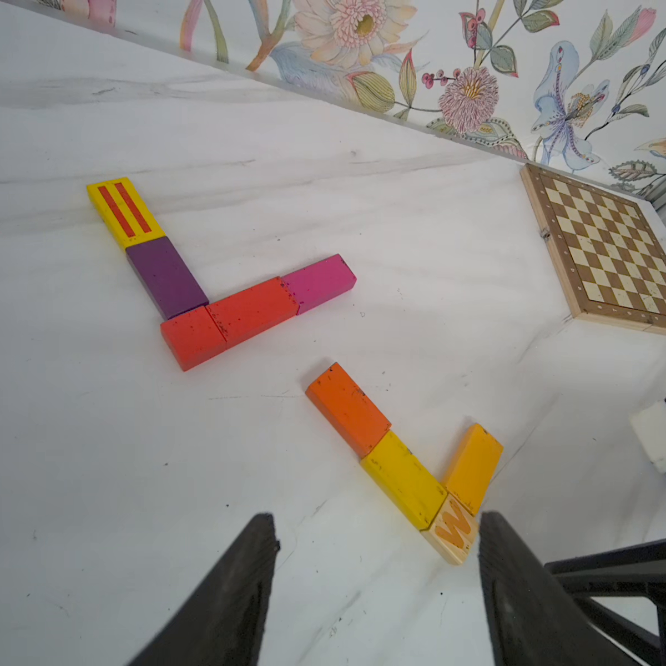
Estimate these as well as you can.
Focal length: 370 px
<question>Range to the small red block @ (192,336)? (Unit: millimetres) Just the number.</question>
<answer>244</answer>
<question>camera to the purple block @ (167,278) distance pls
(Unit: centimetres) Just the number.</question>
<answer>25.7</answer>
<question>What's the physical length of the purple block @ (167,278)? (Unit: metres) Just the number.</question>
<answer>0.058</answer>
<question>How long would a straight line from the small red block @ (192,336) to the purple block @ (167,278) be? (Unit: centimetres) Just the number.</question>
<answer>4.6</answer>
